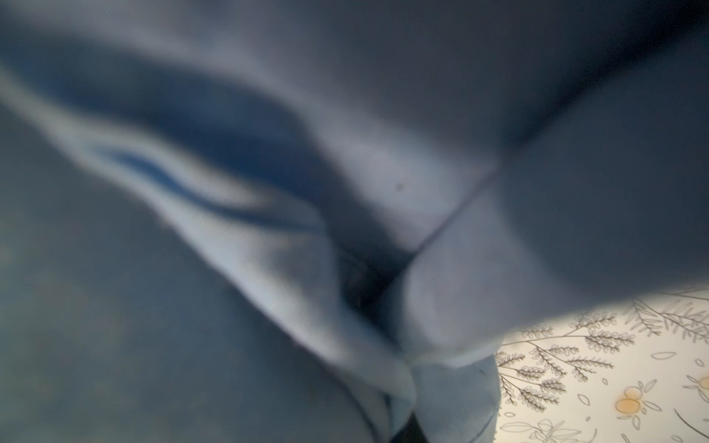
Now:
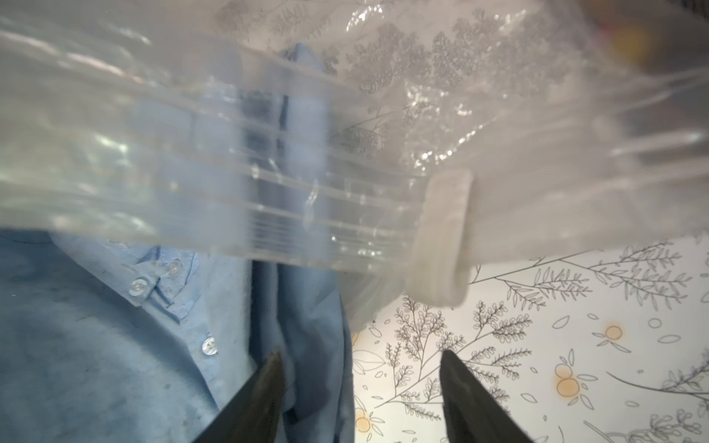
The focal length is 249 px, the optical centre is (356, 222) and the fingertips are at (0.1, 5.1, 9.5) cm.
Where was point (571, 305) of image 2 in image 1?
[686, 345]
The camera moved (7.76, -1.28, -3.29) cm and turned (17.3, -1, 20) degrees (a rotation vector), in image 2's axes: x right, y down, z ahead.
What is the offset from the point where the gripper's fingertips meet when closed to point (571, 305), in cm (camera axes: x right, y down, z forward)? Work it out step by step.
In image 1: (686, 345)
Lens distortion: small
Corrected for the turn = (686, 345) rotated by (-17.3, 1, -20) degrees = (786, 304)
Disparity in x = 786 - 571 = 215 px
Pixels from centre = 786 - 356 = 430 px
Depth = (focal length * move right - pixels from centre * move ahead) / disparity = (249 * 7.76 - 430 * (-3.29)) / 215 = (1932.24 - (-1414.7)) / 215 = 3346.94 / 215 = 15.6 cm
Right of the camera ~ 13.6 cm
Down from the camera ~ 4.8 cm
From the fingertips = (right, down, depth) - fingertips = (13.6, 4.8, 15.6) - (0.1, 5.1, 9.5) = (13.5, -0.3, 6.1) cm
Is that point where the fingertips would close? no
